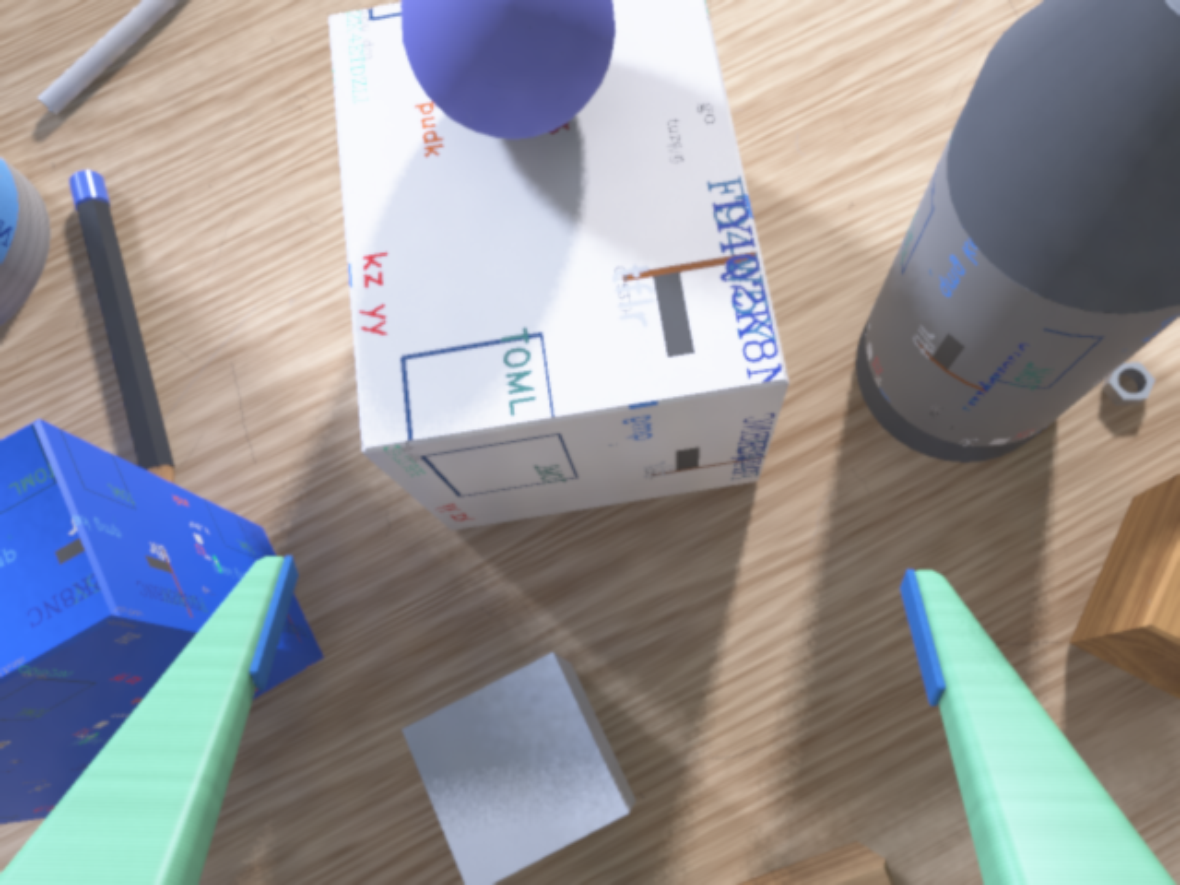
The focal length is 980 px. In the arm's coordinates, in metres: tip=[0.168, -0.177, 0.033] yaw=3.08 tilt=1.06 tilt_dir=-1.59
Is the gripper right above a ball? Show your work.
Ball: pixel (509, 59)
Spot straight below the gripper: (634, 639)
Gap right in the picture: about -0.016 m
Gap up in the picture: about 0.088 m
Picture right, in the arm's axes = (cos(yaw), sin(yaw)) = (cos(3.08), sin(3.08)) = (-0.998, 0.062)
Picture up, in the arm's axes = (-sin(yaw), cos(yaw)) = (-0.062, -0.998)
Move = gap right * picture right + gap up * picture up = -0.016 * (-0.998, 0.062) + 0.088 * (-0.062, -0.998) = (0.011, -0.089) m
Goal = tip + move = (0.168, -0.177) + (0.011, -0.089) = (0.179, -0.266) m
Length of the move = sqrt(0.011^2 + (-0.089)^2) = 0.090 m
Lined up (within 0.02 m)? 0.090 >= 0.02, so no
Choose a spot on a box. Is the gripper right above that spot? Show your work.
Box: pixel (555, 283)
Spot straight below the gripper: (634, 639)
Gap right in the picture: about -0.012 m
Gap up in the picture: about 0.061 m
Picture right, in the arm's axes = (cos(yaw), sin(yaw)) = (cos(3.08), sin(3.08)) = (-0.998, 0.062)
Picture up, in the arm's axes = (-sin(yaw), cos(yaw)) = (-0.062, -0.998)
Move = gap right * picture right + gap up * picture up = -0.012 * (-0.998, 0.062) + 0.061 * (-0.062, -0.998) = (0.008, -0.062) m
Goal = tip + move = (0.168, -0.177) + (0.008, -0.062) = (0.176, -0.239) m
Length of the move = sqrt(0.008^2 + (-0.062)^2) = 0.063 m
Lined up (within 0.02 m)? 0.063 >= 0.02, so no
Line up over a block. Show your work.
Block: pixel (519, 769)
Spot straight below the gripper: (634, 639)
Gap right in the picture: about -0.021 m
Gap up in the picture: about -0.029 m
Picture right, in the arm's axes = (cos(yaw), sin(yaw)) = (cos(3.08), sin(3.08)) = (-0.998, 0.062)
Picture up, in the arm's axes = (-sin(yaw), cos(yaw)) = (-0.062, -0.998)
Move = gap right * picture right + gap up * picture up = -0.021 * (-0.998, 0.062) + (-0.029) * (-0.062, -0.998) = (0.023, 0.028) m
Goal = tip + move = (0.168, -0.177) + (0.023, 0.028) = (0.191, -0.149) m
Length of the move = sqrt(0.023^2 + 0.028^2) = 0.036 m
Lined up before moving (within 0.02 m)? 0.036 >= 0.02, so no
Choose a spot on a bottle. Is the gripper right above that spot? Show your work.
Bottle: pixel (1037, 235)
Spot straight below the gripper: (634, 639)
Gap right in the picture: about 0.066 m
Gap up in the picture: about 0.052 m
Picture right, in the arm's axes = (cos(yaw), sin(yaw)) = (cos(3.08), sin(3.08)) = (-0.998, 0.062)
Picture up, in the arm's axes = (-sin(yaw), cos(yaw)) = (-0.062, -0.998)
Move = gap right * picture right + gap up * picture up = 0.066 * (-0.998, 0.062) + 0.052 * (-0.062, -0.998) = (-0.069, -0.048) m
Goal = tip + move = (0.168, -0.177) + (-0.069, -0.048) = (0.099, -0.225) m
Length of the move = sqrt((-0.069)^2 + (-0.048)^2) = 0.084 m
Lined up (within 0.02 m)? 0.084 >= 0.02, so no
